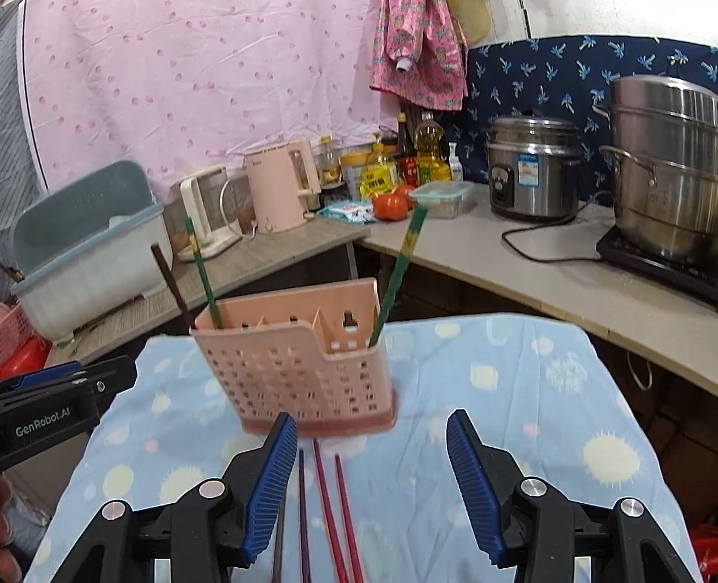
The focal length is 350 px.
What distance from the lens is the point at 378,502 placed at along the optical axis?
269 millimetres

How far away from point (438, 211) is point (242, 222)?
22.37 inches

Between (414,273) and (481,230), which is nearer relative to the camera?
(481,230)

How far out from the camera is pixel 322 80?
1023 millimetres

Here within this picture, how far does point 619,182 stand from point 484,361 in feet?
1.46

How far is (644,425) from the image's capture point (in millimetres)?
473

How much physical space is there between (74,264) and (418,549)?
753mm

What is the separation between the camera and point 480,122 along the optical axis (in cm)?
108.6

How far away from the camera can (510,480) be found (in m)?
0.07

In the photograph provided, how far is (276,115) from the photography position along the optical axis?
972 millimetres

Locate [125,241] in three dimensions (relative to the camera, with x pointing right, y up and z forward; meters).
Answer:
(-0.475, 0.116, 0.599)

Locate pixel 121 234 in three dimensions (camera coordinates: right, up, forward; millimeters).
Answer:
(-479, 131, 589)

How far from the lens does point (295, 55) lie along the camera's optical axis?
3.057ft

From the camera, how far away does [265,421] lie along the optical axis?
14.35 inches

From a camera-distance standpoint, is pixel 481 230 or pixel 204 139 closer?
pixel 481 230

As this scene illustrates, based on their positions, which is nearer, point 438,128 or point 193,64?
point 193,64

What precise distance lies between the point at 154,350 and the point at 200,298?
0.451 ft
